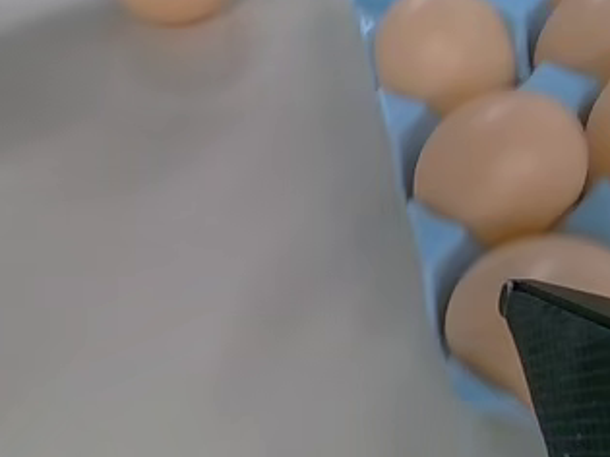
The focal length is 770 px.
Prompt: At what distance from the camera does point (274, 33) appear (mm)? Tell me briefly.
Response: It's roughly 300 millimetres from the lens.

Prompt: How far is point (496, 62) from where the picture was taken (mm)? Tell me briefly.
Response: Somewhere near 215 millimetres.

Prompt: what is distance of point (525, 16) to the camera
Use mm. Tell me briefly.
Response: It's about 232 millimetres away.

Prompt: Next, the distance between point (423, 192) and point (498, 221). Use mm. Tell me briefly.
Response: Just about 19 millimetres.

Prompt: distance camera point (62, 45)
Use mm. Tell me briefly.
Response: I'd say 303 millimetres.

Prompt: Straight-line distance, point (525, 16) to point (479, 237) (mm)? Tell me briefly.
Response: About 83 millimetres.

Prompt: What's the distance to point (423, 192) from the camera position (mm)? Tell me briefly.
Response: Around 189 millimetres.

